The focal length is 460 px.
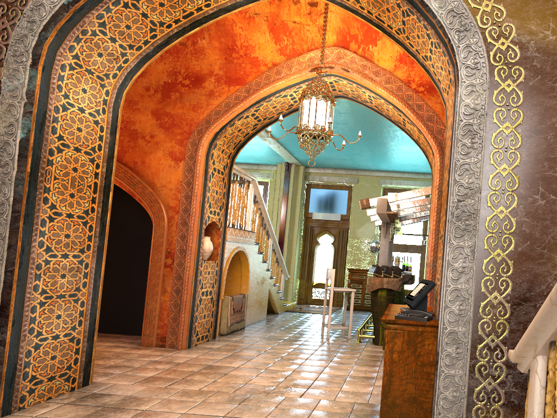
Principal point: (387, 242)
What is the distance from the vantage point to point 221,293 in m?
8.25

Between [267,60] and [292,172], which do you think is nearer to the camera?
[267,60]

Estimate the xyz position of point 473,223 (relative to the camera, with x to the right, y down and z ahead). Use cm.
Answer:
(65, -14, 365)

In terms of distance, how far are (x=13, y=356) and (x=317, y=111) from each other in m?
4.02

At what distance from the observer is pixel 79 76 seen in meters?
4.42

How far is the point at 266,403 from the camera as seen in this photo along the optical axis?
4.69 m

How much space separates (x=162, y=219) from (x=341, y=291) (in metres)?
3.43

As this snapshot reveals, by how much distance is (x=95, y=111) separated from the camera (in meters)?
4.71

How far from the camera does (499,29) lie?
3813 mm

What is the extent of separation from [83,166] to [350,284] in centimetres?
998

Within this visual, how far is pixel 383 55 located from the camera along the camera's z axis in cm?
698

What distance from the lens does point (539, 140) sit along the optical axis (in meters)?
3.75

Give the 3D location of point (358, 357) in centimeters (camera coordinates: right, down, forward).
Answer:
(-47, 180, 722)

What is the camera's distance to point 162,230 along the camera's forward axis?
7.10 m

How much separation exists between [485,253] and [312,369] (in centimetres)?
349

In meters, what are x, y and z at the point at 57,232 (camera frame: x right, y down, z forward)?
(-3.11, -0.09, 4.33)

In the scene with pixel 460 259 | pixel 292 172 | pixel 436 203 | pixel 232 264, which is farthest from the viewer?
pixel 292 172

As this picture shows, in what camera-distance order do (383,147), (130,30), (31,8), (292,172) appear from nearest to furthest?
(31,8) < (130,30) < (383,147) < (292,172)

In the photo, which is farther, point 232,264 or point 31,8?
point 232,264

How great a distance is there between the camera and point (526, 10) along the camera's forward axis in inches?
150

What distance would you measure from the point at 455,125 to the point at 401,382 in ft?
7.01

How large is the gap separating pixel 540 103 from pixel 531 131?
0.80ft

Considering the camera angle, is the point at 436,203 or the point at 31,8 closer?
the point at 31,8
